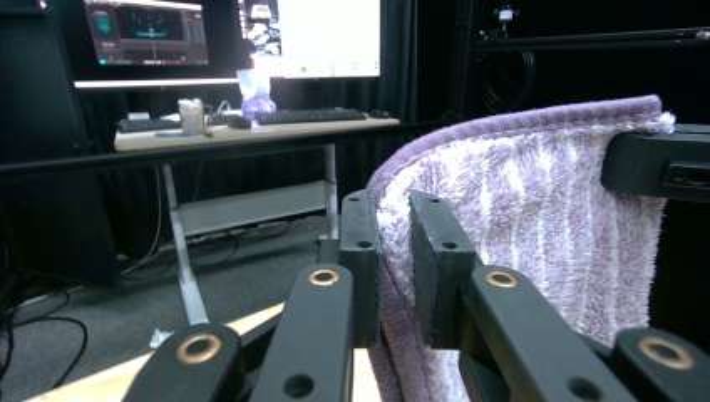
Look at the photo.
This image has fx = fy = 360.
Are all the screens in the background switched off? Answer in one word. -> No
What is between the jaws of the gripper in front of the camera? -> A fuzzy purple and white cloth
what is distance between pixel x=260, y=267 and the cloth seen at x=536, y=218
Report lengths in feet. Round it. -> 6 feet
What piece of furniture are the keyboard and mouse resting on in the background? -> A desk
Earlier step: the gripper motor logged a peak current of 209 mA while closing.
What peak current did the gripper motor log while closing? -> The gripper motor logged a peak current of 209 mA.
